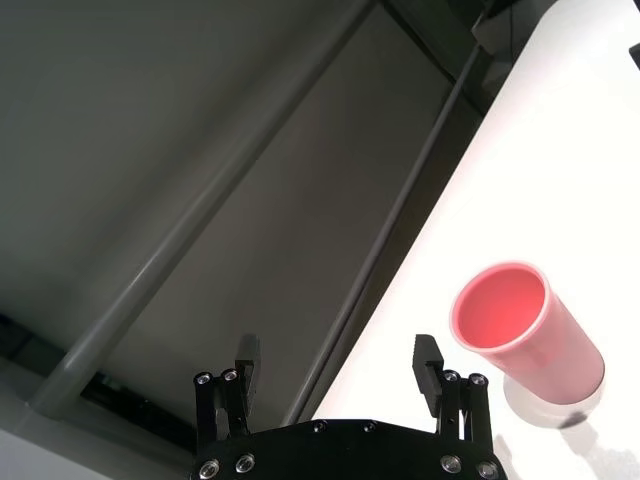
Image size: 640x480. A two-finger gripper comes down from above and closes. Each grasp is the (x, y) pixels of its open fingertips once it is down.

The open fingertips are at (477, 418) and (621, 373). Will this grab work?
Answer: No

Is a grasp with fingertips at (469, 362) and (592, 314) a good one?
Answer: Yes

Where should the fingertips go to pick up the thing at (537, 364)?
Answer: [[469, 373], [576, 281]]

